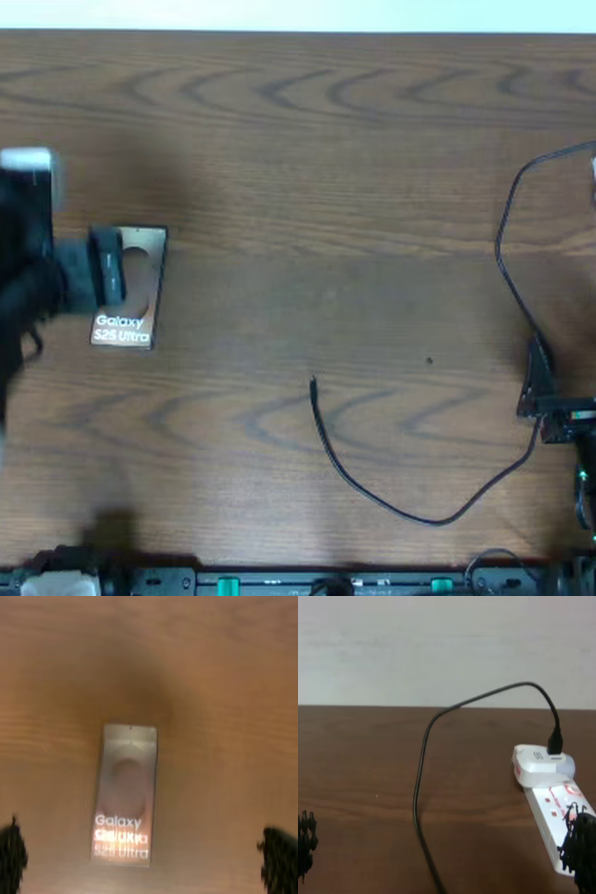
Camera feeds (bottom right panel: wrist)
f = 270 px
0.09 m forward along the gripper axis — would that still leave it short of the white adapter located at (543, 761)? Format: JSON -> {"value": true}
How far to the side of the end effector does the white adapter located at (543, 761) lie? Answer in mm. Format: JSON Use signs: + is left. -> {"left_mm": -135}
